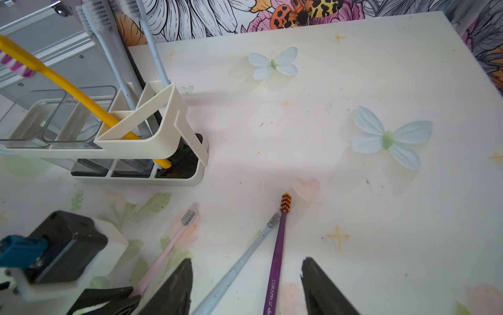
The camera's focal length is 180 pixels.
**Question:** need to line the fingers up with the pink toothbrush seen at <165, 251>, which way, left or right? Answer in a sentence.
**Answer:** In this image, the pink toothbrush seen at <165, 251> sits on the gripper's left.

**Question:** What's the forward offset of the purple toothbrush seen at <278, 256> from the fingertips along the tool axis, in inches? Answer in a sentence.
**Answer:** The gripper's remaining advance to be level with the purple toothbrush seen at <278, 256> is 3.2 inches.

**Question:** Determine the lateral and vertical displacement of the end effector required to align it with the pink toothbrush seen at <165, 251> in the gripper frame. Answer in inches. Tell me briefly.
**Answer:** Shift 4.4 inches left and 4.6 inches down.

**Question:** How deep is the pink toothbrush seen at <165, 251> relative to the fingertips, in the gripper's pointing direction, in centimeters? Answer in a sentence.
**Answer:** In the gripper's forward direction, the gap from the tips to the pink toothbrush seen at <165, 251> measures 10.1 centimeters.

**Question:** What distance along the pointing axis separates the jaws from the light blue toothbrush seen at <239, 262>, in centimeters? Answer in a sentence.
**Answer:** In the pointing direction, the distance still to close between the jaws and the light blue toothbrush seen at <239, 262> is 8.4 centimeters.

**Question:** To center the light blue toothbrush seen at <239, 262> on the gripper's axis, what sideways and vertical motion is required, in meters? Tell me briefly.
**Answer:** You'd move 0.011 meters left and 0.112 meters down.

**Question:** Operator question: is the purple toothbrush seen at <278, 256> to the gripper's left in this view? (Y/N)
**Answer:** N.

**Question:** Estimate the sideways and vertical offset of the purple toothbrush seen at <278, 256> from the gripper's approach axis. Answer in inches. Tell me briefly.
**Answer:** Go 1.4 inches right and 3.9 inches down.

